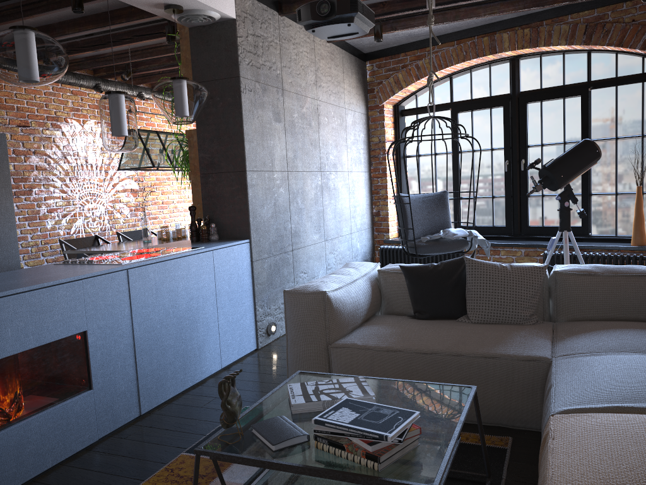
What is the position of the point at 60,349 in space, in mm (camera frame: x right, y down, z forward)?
(-1214, 478, 2590)

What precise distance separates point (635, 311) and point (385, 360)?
138 centimetres

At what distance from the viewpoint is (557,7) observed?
5.17 metres

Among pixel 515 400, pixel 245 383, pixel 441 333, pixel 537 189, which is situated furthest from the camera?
pixel 537 189

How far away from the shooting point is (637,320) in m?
3.01

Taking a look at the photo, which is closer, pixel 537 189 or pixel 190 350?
pixel 190 350

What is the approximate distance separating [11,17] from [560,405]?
15.2ft

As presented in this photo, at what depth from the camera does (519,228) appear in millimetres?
5946

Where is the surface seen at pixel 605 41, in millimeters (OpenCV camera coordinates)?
(2506, -1812, 4954)

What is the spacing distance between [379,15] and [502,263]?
2.77m

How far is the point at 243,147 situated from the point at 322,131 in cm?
150

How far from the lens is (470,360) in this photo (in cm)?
271

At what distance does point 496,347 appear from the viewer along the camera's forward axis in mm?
2725

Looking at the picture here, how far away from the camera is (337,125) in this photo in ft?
18.9

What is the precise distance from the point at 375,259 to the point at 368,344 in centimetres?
399

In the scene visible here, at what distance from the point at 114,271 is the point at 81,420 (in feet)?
2.42

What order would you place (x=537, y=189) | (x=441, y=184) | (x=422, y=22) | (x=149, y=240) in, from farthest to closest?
(x=441, y=184)
(x=149, y=240)
(x=422, y=22)
(x=537, y=189)

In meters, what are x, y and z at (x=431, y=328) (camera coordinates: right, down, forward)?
(0.59, 0.45, 3.05)

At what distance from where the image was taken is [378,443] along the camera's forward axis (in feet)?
5.20

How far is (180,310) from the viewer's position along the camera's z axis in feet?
11.1

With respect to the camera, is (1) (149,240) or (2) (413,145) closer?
(1) (149,240)

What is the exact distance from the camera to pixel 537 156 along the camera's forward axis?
1611 inches

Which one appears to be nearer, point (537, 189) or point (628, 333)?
point (628, 333)
